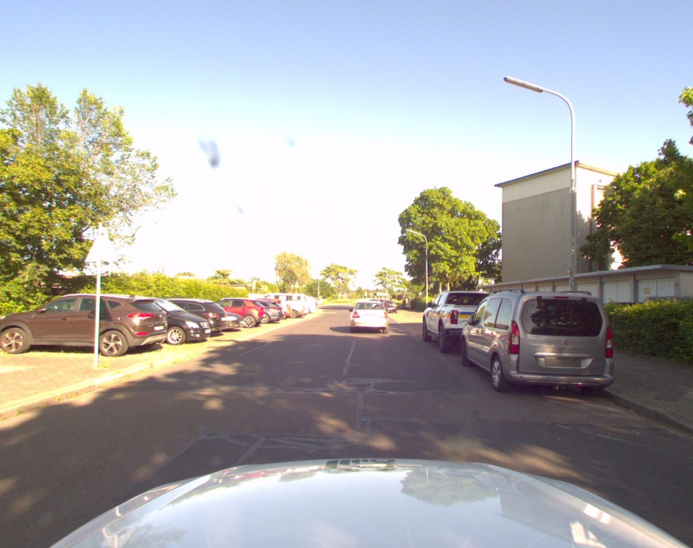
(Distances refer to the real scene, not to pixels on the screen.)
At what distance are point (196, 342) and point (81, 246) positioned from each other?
5967 mm

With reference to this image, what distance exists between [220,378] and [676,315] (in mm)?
10168

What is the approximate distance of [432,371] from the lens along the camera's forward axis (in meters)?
9.18

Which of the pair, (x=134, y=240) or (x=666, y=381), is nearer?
(x=666, y=381)

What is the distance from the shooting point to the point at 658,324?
9.91 metres

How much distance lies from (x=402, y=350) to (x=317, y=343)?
3359 mm

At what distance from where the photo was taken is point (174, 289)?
26.2 metres

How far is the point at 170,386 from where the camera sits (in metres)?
7.70

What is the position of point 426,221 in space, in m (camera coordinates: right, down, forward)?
(8.86, -5.71, 47.23)

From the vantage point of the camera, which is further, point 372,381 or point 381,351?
point 381,351

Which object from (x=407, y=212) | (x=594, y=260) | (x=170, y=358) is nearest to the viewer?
(x=170, y=358)

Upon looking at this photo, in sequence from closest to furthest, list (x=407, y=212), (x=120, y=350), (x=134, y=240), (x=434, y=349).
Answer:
(x=120, y=350) → (x=434, y=349) → (x=134, y=240) → (x=407, y=212)

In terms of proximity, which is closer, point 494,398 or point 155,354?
point 494,398

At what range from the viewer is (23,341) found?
11.4 meters

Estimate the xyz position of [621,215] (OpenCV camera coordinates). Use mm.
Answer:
(23115, -4767, 35594)

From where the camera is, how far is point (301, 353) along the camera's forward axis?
12.0 meters

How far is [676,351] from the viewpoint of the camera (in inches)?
374

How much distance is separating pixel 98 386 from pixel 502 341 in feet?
23.8

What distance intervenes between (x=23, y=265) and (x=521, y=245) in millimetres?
50269

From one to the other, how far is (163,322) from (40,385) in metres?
5.02

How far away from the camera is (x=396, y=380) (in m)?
8.03

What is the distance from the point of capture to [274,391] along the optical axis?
713cm

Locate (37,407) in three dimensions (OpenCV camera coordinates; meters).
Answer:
(-4.60, 1.97, 6.34)
